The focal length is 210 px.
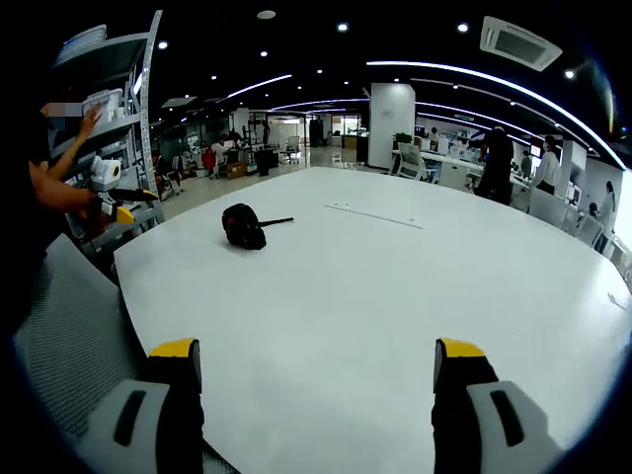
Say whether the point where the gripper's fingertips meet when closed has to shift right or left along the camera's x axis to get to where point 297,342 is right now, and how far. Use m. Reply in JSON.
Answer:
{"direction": "left", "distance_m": 0.030}

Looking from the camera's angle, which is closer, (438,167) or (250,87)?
(438,167)

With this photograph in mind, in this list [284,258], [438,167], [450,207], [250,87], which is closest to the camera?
[284,258]

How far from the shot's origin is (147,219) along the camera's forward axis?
871 millimetres

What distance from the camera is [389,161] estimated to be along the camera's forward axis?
5.187 m

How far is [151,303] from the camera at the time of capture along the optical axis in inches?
10.52

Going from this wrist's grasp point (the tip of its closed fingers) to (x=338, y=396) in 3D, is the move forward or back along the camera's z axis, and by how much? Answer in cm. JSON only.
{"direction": "forward", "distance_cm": 4.5}

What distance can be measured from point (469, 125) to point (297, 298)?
738.4cm

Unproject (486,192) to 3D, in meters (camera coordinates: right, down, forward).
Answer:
(2.208, -0.688, 2.054)

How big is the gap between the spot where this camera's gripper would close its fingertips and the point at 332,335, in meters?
0.129

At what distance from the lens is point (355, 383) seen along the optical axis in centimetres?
18.3

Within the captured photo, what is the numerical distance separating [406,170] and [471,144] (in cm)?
397.6

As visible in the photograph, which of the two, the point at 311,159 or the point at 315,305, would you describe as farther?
the point at 311,159

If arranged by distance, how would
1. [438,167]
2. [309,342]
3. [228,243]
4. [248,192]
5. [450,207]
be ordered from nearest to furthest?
[309,342], [228,243], [450,207], [248,192], [438,167]

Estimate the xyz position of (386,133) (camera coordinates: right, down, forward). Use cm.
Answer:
(182.6, -300.1, 492.1)

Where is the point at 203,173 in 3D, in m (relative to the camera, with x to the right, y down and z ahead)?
(-3.034, -1.857, 4.667)

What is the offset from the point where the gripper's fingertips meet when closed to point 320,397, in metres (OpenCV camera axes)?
(-0.003, 0.094, 0.045)

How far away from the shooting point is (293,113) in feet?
17.733

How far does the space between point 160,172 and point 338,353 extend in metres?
4.777

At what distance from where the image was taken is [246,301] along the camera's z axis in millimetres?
292

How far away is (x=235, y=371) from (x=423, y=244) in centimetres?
42.8

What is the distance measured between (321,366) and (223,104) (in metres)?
7.318

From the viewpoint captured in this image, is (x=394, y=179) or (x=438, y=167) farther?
(x=438, y=167)

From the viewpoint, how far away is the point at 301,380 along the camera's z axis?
0.618ft

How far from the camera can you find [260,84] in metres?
4.053

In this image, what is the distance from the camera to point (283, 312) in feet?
0.907

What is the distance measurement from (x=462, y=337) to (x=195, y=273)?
1.510 ft
